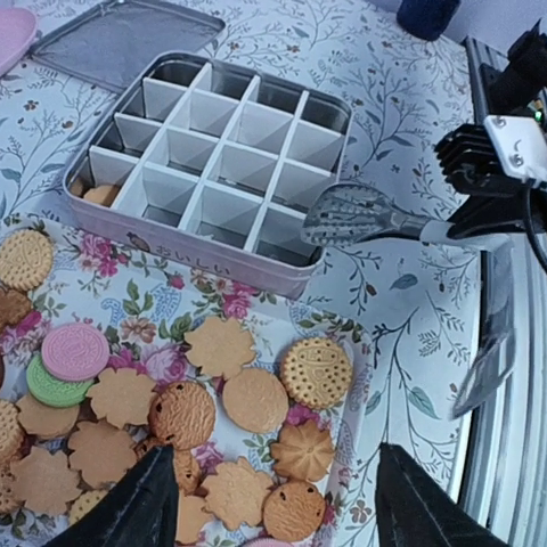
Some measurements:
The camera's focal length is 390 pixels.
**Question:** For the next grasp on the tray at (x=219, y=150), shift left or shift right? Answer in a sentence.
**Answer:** The tray at (x=219, y=150) is positioned to the gripper's left.

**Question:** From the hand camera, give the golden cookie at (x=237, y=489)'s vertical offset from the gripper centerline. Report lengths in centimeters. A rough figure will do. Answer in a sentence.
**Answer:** Looking through the wrist camera, the vertical separation between the gripper's forward line and the golden cookie at (x=237, y=489) is 12 cm down.

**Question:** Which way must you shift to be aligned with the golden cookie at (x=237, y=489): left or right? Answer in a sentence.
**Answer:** The golden cookie at (x=237, y=489) lies to the gripper's left.

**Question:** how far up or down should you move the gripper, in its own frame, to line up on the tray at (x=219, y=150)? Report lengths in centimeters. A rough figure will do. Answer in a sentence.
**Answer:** Aligning the fingers with the tray at (x=219, y=150), as seen in the wrist camera, takes a vertical move of 5 cm up.

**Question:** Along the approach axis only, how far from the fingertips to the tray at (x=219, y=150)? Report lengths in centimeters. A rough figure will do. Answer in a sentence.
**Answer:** Along where the gripper points, the separation between its tips and the tray at (x=219, y=150) is 21 cm.

